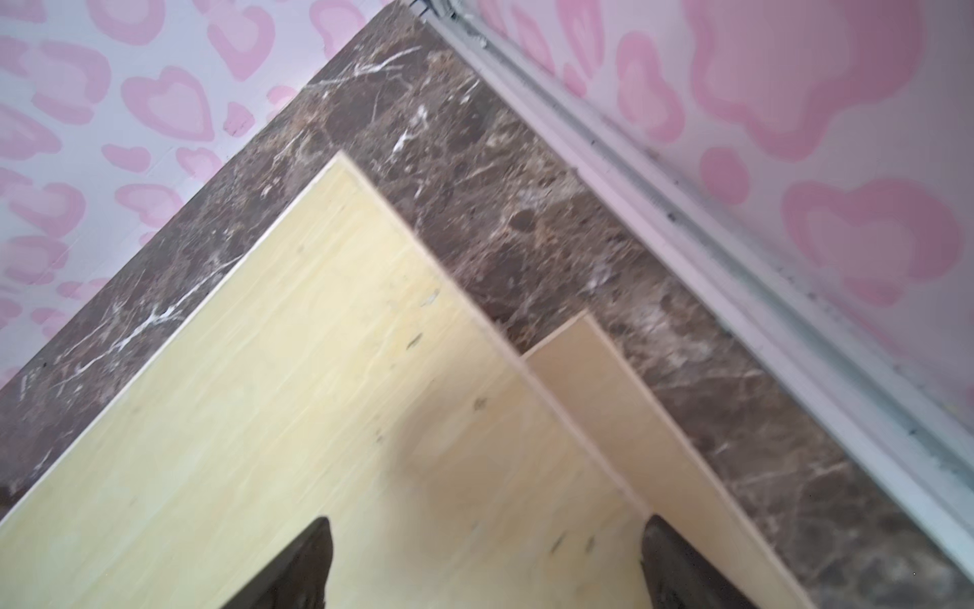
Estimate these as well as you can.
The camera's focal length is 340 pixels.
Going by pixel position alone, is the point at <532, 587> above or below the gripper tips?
below

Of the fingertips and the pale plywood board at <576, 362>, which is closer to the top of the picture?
the pale plywood board at <576, 362>

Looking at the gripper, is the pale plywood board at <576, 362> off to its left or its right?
right

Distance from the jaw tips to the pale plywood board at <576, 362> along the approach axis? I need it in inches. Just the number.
3

